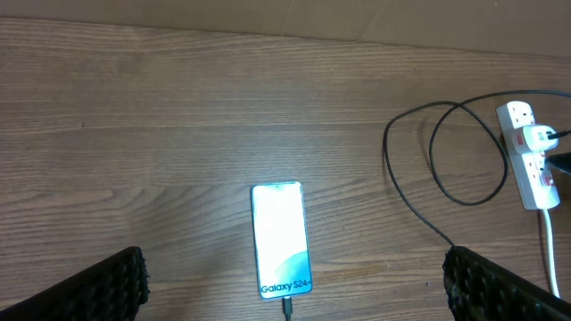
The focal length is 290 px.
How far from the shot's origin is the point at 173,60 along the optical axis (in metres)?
0.45

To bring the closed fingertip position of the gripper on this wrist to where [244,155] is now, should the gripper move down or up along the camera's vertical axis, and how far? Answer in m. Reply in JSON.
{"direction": "up", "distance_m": 0.042}

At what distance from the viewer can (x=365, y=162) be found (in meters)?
0.48

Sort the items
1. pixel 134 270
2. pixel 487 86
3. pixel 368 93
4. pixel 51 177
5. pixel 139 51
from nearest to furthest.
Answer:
1. pixel 134 270
2. pixel 51 177
3. pixel 139 51
4. pixel 368 93
5. pixel 487 86

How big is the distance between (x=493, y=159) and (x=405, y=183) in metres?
0.20

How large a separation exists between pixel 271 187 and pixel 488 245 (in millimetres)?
395

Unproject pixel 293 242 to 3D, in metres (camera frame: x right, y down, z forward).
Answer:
(0.011, 0.118, 0.416)

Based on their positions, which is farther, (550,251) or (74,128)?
(550,251)

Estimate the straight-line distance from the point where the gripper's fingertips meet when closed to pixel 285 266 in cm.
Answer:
33.1

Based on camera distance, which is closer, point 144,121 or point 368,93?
point 144,121

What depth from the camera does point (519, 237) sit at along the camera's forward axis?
0.52m

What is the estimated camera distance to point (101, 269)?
0.245 feet

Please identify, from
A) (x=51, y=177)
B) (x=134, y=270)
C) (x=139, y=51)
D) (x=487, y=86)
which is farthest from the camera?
(x=487, y=86)

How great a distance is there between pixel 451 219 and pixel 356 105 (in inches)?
10.05

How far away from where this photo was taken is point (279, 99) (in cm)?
47.1

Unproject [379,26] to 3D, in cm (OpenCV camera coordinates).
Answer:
(16.2, -23.4, 50.0)

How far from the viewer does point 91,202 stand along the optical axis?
0.38 meters

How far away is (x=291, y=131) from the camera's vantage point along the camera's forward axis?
1.519ft

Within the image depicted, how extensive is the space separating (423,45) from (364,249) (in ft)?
1.35

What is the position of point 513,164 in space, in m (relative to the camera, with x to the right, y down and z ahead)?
(0.433, 0.007, 0.547)

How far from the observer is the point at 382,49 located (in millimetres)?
544

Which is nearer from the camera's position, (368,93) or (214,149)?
(214,149)

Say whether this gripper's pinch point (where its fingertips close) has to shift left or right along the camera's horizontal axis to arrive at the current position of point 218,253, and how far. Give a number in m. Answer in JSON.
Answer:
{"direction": "left", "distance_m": 0.092}

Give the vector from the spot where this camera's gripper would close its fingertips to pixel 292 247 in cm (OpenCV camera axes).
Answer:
(1.0, 9.0, 31.9)

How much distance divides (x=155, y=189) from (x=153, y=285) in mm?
125

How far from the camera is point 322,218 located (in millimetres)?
442

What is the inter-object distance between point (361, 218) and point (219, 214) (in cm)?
21.9
